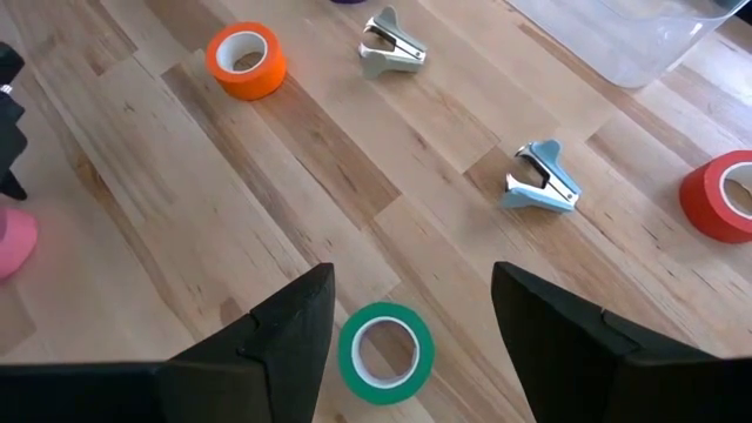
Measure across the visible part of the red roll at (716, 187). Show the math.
Real span ≈ 5.6 cm
Edges: (716, 159), (716, 239)
Apparent span = 239 − 159 = 80 px
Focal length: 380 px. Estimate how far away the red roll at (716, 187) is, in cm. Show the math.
Depth = focal length × real span / apparent span = 380 × 5.6 / 80 = 26.6 cm
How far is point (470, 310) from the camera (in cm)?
26.5
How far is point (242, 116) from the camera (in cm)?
32.4
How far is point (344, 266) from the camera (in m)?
0.28
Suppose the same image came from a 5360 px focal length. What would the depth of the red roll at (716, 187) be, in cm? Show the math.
Depth = focal length × real span / apparent span = 5360 × 5.6 / 80 = 375.2 cm
